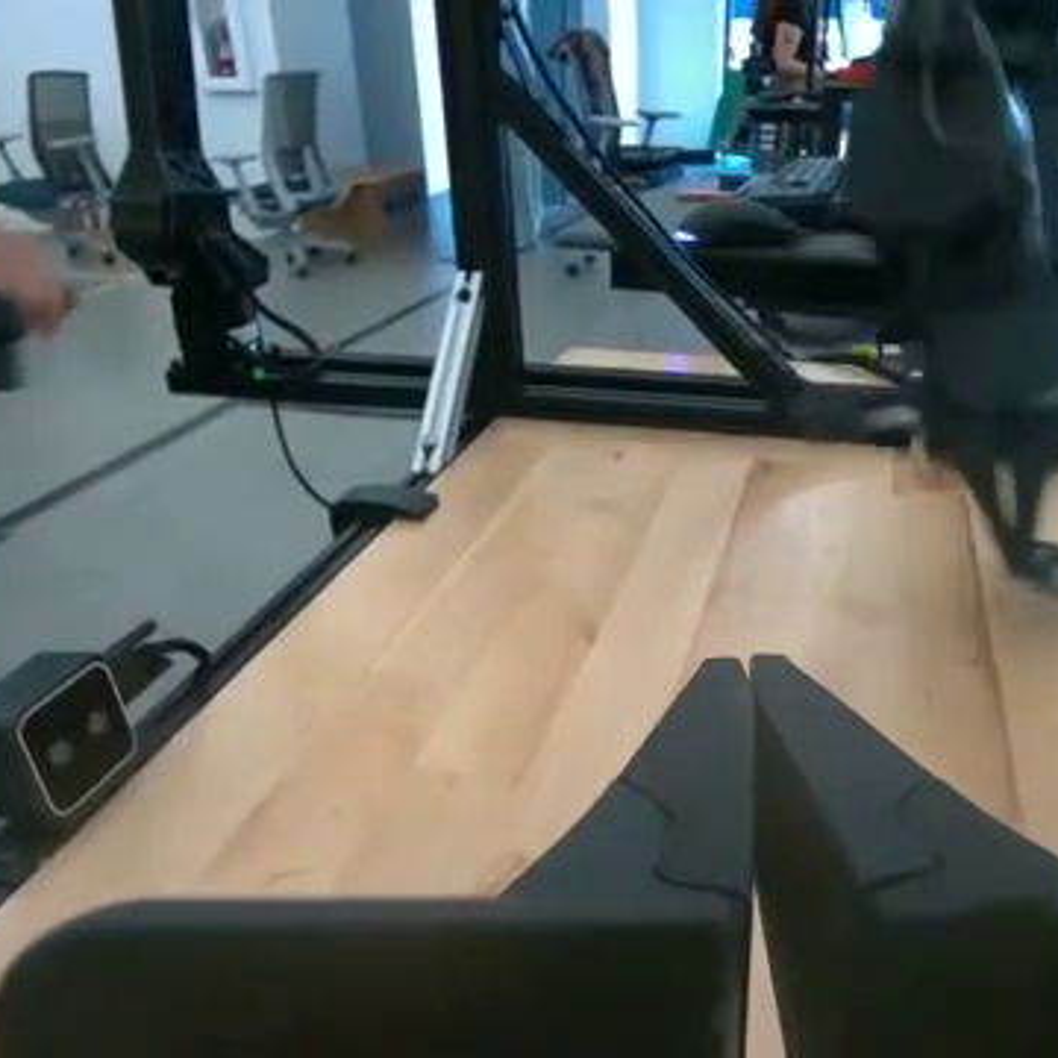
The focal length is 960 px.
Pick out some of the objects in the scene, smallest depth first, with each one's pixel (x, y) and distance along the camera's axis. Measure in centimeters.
gray office chair: [289, 180]; 468.0 cm
cardboard box: [371, 201]; 490.7 cm

